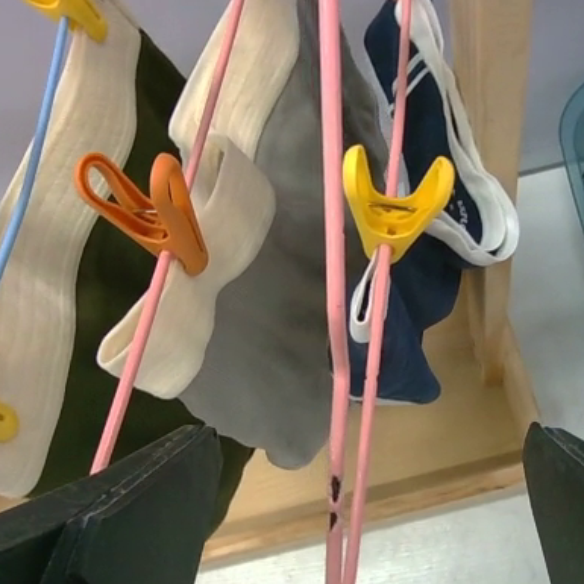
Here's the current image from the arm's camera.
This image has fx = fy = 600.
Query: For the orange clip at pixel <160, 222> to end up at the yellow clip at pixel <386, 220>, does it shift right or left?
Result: right
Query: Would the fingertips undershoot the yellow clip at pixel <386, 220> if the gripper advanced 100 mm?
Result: No.
